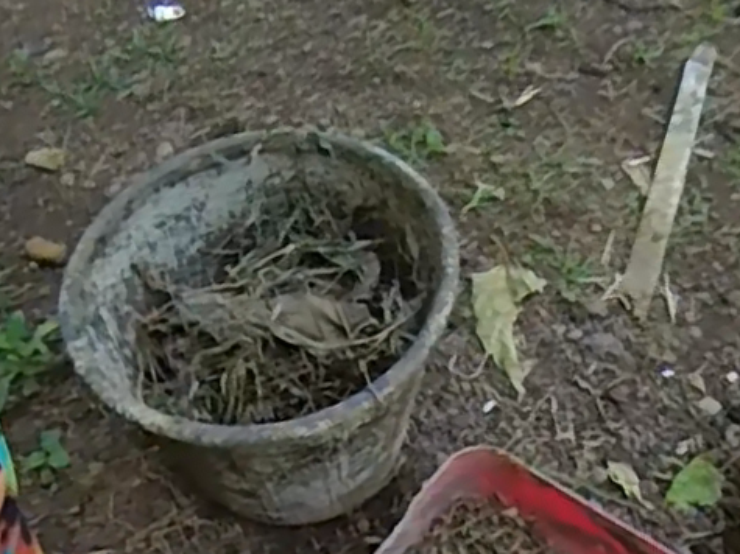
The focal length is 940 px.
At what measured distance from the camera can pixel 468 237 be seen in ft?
3.09

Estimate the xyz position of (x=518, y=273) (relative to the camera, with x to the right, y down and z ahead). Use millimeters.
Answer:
(139, -4, 896)

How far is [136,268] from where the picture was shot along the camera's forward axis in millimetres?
708

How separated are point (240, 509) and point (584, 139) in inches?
22.84

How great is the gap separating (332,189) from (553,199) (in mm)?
327

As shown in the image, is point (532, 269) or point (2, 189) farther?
point (2, 189)

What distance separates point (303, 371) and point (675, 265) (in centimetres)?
42.8

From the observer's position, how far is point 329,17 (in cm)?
128.9

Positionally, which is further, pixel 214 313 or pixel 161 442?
pixel 161 442

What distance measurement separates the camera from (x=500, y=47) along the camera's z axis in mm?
1198

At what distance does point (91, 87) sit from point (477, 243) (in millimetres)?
519

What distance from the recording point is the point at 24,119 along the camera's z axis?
1104mm

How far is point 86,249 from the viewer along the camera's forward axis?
0.65m

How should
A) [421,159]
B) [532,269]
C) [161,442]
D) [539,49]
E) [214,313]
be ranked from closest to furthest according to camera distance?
[214,313], [161,442], [532,269], [421,159], [539,49]

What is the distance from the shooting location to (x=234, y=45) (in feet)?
3.92

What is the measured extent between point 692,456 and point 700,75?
557 millimetres

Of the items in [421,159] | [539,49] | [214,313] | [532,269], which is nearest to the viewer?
[214,313]

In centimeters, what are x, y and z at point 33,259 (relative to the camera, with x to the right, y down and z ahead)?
(-34.4, -1.8, 95.2)

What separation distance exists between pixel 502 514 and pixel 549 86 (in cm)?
59.4

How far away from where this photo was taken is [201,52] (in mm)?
1189

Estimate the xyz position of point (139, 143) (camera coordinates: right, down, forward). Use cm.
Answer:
(-27.0, -15.6, 109.4)

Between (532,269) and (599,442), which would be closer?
(599,442)

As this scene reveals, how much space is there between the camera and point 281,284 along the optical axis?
2.250 feet
